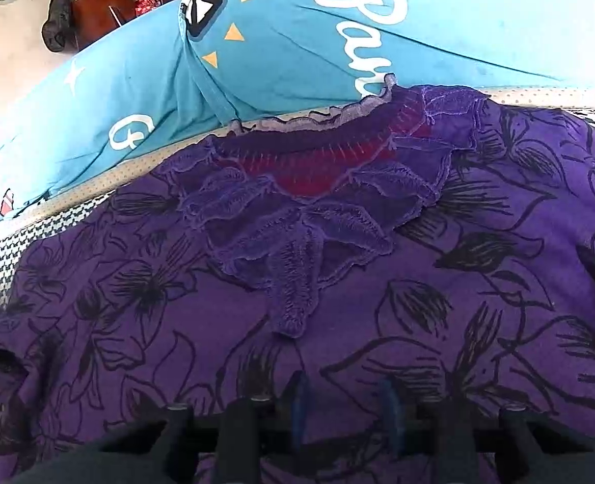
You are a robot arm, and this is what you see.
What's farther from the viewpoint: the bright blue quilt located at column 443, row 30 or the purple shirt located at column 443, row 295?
bright blue quilt
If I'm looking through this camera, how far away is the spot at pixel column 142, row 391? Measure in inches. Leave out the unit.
7.6
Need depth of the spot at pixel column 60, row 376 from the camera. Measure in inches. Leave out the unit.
8.7
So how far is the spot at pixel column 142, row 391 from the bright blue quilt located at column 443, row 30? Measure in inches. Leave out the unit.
15.0
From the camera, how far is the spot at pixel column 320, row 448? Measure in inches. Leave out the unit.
5.8
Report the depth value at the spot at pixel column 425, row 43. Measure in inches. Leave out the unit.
12.4
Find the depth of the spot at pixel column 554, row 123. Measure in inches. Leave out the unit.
9.0
